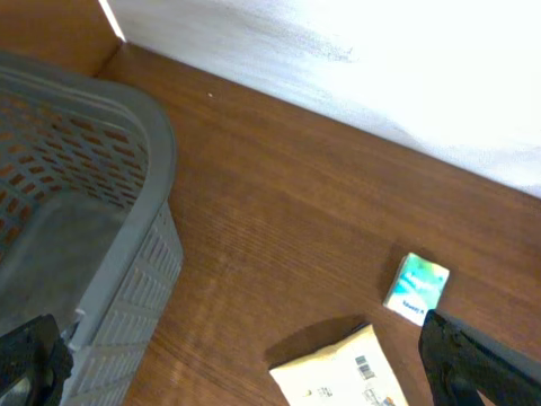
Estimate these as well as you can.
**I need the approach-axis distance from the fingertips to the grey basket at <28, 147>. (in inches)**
Approximately 13.6 in.

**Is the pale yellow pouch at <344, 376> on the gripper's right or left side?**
I'd say right.

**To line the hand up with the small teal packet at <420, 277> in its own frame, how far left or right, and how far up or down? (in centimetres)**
The sideways and vertical offset from the gripper's axis to the small teal packet at <420, 277> is 22.2 cm to the right and 21.2 cm down.

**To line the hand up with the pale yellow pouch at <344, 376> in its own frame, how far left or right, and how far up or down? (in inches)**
The alignment correction needed for the pale yellow pouch at <344, 376> in the gripper's own frame is 4.5 in to the right and 11.4 in down.

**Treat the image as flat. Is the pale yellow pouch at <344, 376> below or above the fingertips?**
In the image, the pale yellow pouch at <344, 376> is below the fingertips.

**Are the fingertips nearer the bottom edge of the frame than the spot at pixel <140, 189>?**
Yes.

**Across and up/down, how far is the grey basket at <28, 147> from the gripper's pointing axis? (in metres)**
To line the gripper up with the grey basket at <28, 147> in its own frame, it should move 0.256 m to the left and 0.057 m down.

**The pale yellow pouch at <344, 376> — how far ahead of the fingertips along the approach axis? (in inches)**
About 8.6 in, forward only.

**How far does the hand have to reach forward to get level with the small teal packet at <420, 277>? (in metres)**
0.300 m ahead.

